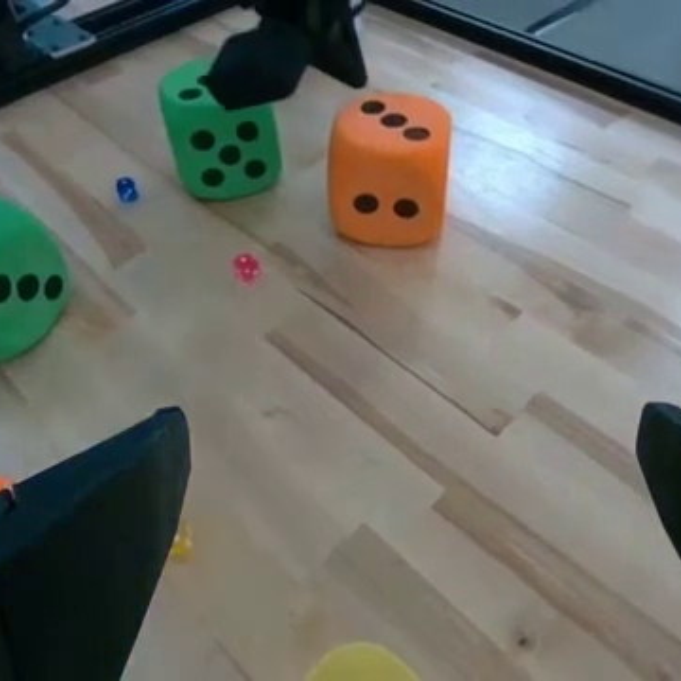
**Question:** How far should the end effector advance along its axis to be level with the soft orange-red die at pixel 390,135? [inches] Use a full sentence.
**Answer:** Along where the gripper points, the separation between its tips and the soft orange-red die at pixel 390,135 is 12.9 in.

**Question:** What up/down adjustment of the end effector, in its own frame, centers it on the teal die at pixel 222,140? [inches] Use a full sentence.
**Answer:** In the tool frame, the up-or-down offset from the tool line to the teal die at pixel 222,140 is 1.2 in up.

**Question:** Before approaching the soft orange-red die at pixel 390,135, how far must I move horizontally and vertically to be lined up? [inches] Use a full sentence.
**Answer:** To center the soft orange-red die at pixel 390,135 on the tool axis, the gripper moves 0.0 in left and 1.5 in up.

**Question:** How far must I push the gripper forward so the fingertips line up with the teal die at pixel 222,140? [inches] Use a full sentence.
**Answer:** The forward distance from the fingertips along the gripper's pointing direction to the teal die at pixel 222,140 is 14.8 in.

**Question:** Do I correct left or right to get aligned with the teal die at pixel 222,140? Use a full sentence.
**Answer:** The lateral correction needed for the teal die at pixel 222,140 is to the left.

